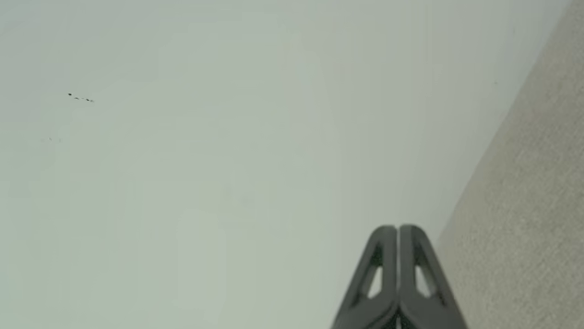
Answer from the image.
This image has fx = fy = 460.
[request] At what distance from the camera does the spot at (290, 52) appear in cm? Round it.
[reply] 64 centimetres
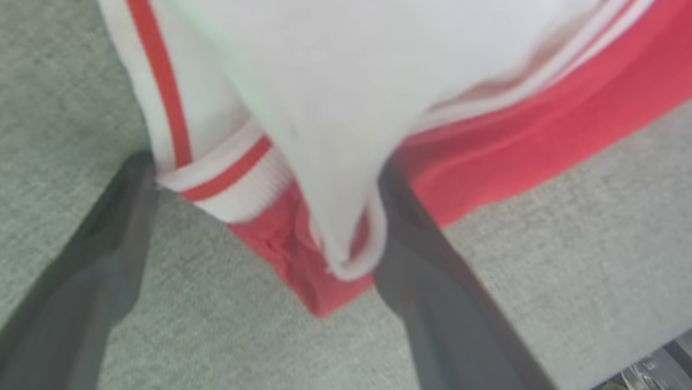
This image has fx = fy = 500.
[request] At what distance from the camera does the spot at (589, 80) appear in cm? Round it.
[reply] 10 centimetres
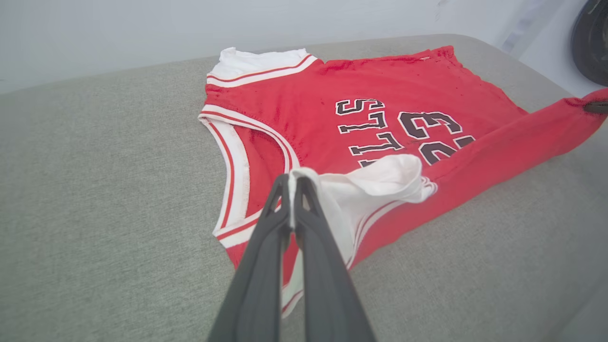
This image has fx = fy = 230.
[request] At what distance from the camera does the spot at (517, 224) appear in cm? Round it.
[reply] 24 centimetres
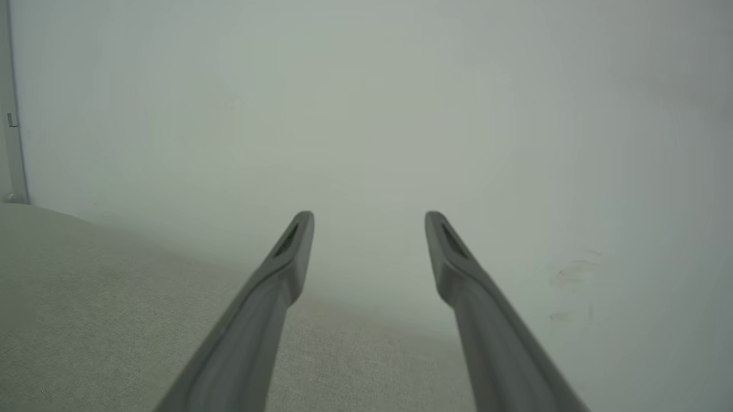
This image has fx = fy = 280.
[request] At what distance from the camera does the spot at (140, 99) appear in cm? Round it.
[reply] 64 centimetres
